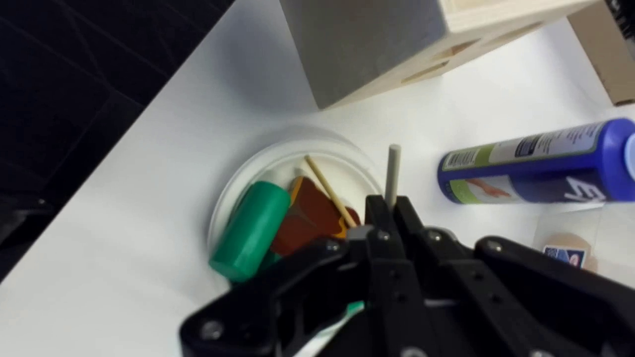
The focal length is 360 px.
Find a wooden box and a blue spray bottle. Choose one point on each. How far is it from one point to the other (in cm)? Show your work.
Wooden box: pixel (367, 45), depth ~ 21.5 cm
Blue spray bottle: pixel (535, 166), depth ~ 24.9 cm
Difference in the image plane ~ 13.8 cm
Depth difference = 24.9 - 21.5 = 3.4 cm
Distance = sqrt(difference in the image plane**2 + depth difference**2) = sqrt(13.8**2 + 3.4**2) = 14.2 cm
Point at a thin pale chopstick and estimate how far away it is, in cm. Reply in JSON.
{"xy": [393, 171], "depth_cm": 17.8}
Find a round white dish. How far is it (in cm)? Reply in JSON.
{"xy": [285, 153], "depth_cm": 27.6}
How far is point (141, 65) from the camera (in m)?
0.951
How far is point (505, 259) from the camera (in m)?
0.113
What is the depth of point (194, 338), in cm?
8.0
